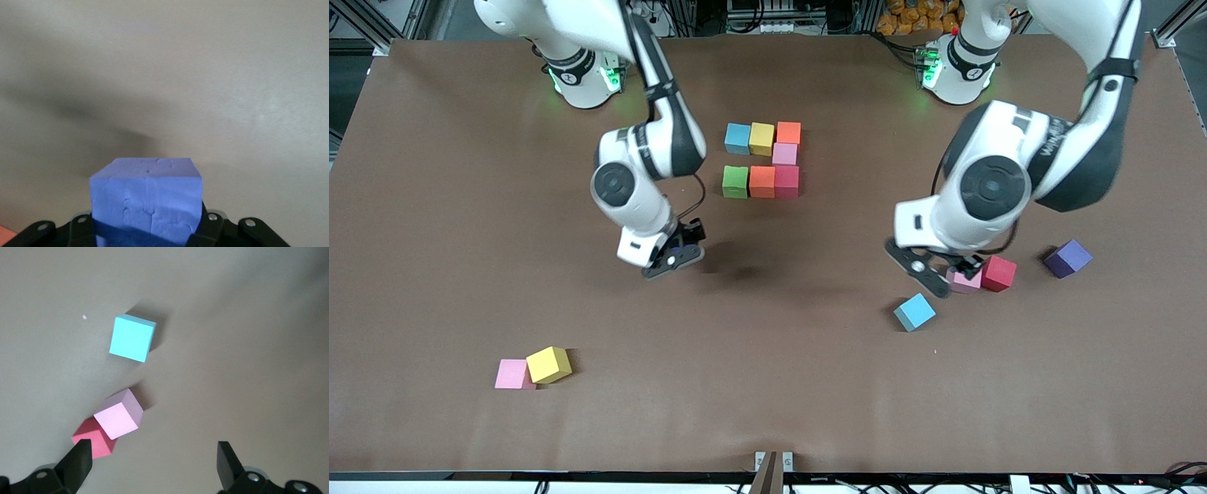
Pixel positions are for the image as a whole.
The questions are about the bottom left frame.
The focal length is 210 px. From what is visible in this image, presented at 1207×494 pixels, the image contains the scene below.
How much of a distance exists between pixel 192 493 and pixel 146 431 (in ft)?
0.679

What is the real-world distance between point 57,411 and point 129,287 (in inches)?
11.78

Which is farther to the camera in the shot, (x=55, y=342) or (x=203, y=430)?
(x=203, y=430)

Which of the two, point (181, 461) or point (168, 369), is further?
point (181, 461)

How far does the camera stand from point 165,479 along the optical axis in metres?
0.505

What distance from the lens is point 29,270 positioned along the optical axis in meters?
0.366

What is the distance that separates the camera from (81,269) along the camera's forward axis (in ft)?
1.182

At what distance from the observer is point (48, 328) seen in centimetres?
39.7

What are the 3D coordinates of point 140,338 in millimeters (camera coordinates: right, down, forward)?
(-37, -49, 332)

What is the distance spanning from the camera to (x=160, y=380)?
421 millimetres

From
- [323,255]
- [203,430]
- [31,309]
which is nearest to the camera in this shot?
[323,255]

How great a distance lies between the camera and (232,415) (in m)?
0.439

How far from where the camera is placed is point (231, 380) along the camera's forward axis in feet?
1.355

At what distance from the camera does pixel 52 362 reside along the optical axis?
420mm

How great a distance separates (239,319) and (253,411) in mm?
192

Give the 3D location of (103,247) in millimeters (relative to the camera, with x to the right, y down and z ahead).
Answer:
(-99, -200, 348)

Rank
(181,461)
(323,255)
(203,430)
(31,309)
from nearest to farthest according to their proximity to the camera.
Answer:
(323,255), (31,309), (203,430), (181,461)

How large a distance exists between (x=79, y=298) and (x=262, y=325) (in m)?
0.328

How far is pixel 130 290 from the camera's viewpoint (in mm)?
368

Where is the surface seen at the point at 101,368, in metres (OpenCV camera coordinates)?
(-0.124, -0.004, 0.419)

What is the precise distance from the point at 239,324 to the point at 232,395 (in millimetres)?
139

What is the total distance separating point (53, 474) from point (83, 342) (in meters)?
0.330

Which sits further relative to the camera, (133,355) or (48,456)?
(48,456)
